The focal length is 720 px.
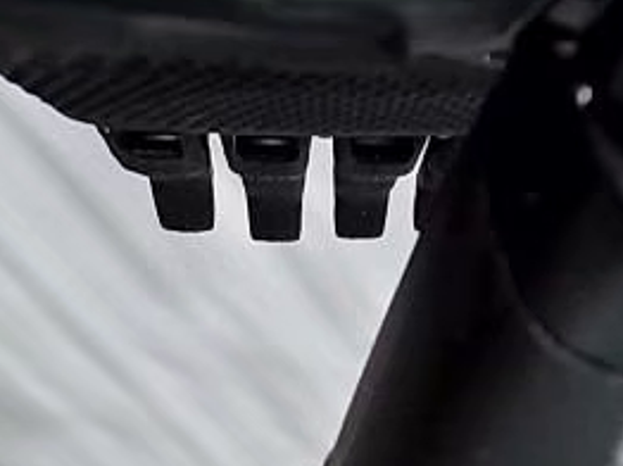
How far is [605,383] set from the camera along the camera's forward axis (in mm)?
51

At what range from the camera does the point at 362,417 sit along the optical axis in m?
0.07

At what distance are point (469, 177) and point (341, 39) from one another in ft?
0.05

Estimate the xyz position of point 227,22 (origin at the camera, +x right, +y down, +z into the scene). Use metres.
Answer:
(-0.006, -0.015, 0.054)

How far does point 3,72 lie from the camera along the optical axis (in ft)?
0.24

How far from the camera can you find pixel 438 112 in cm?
7.6

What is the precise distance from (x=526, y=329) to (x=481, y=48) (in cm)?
2.2

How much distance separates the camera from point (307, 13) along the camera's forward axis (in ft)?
0.17

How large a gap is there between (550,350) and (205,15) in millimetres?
35

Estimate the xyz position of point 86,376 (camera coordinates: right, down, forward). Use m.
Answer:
(-0.266, 0.173, 0.850)

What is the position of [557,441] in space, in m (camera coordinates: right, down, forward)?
(0.019, 0.016, 0.053)

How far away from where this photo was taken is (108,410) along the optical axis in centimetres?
86.5

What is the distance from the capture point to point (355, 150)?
13.2 centimetres

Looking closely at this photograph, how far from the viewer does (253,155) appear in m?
0.14

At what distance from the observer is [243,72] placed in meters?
0.07

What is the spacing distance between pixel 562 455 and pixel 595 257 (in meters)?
0.02
